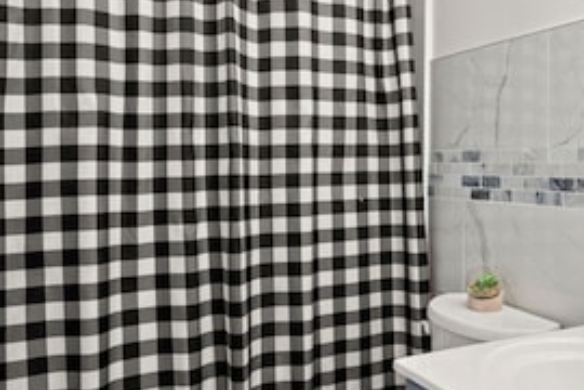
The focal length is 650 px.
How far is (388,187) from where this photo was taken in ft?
6.75

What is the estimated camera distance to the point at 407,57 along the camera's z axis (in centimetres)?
205

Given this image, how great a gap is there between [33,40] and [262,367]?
1.07 m

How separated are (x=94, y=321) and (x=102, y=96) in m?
0.58

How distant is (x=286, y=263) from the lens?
1.99 meters

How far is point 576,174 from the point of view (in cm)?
144

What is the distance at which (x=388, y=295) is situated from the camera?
2083 millimetres

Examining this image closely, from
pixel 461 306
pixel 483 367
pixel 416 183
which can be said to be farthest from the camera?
pixel 416 183

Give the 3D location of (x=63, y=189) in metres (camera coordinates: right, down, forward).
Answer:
(-0.55, -0.02, 1.81)

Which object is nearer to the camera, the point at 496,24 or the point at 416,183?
the point at 496,24

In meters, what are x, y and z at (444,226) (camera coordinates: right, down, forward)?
(0.49, 0.10, 2.04)

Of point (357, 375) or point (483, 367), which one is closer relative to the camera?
point (483, 367)

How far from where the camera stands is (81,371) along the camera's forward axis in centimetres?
183

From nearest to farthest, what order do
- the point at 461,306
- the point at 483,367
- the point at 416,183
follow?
the point at 483,367 < the point at 461,306 < the point at 416,183

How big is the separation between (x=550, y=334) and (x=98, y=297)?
1.15 metres

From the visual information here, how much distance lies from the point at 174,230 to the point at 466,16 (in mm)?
1046

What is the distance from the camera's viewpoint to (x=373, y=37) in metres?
2.05

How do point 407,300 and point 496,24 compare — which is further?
point 407,300

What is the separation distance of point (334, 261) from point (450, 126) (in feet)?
1.82

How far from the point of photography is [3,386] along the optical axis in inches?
70.8

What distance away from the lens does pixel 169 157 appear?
188cm

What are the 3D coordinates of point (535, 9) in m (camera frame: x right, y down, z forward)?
(0.63, -0.48, 1.58)

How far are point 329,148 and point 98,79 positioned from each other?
65cm
